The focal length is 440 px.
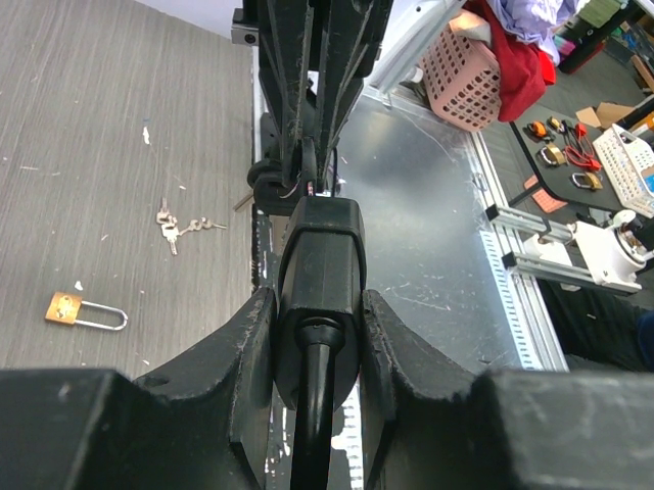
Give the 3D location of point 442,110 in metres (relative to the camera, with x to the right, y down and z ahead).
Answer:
(0.253, -0.293, 0.969)

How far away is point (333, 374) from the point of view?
0.349 ft

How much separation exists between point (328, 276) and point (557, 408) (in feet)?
0.293

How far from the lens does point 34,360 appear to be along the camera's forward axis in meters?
0.399

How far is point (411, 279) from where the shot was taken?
70.3cm

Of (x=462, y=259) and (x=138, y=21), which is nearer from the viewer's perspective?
(x=138, y=21)

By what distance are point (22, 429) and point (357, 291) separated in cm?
9.6

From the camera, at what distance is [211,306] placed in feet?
1.689

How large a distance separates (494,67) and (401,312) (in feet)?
1.741

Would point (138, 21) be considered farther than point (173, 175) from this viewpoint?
Yes

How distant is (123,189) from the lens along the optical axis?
0.531 m

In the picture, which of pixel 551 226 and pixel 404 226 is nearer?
pixel 404 226

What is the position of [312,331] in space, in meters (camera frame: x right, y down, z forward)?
(-0.004, 0.021, 0.110)

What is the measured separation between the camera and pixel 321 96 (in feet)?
0.609

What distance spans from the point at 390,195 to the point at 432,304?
0.208m

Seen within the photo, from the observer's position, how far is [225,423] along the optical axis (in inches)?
2.71

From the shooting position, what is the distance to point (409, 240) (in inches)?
29.38
